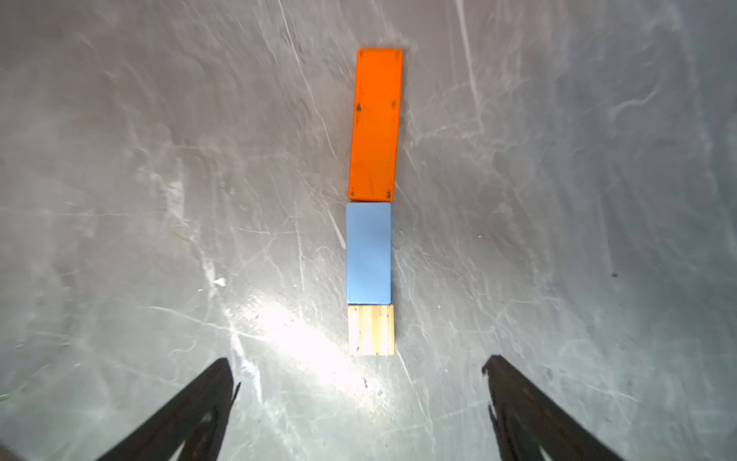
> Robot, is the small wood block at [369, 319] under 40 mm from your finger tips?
no
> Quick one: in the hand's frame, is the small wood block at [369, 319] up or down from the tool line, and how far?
36 mm down
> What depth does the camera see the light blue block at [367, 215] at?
163 mm
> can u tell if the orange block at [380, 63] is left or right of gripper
right
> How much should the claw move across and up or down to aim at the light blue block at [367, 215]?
3 mm right / 20 mm up
